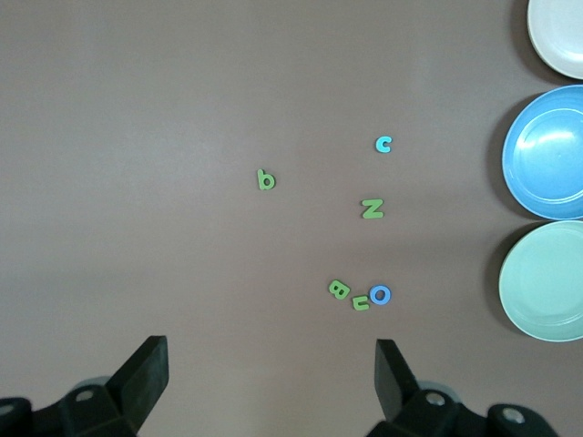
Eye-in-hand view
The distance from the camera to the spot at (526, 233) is 56.5 centimetres.
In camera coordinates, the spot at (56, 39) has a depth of 54.7 centimetres.
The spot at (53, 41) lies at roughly 54.8 centimetres from the camera.
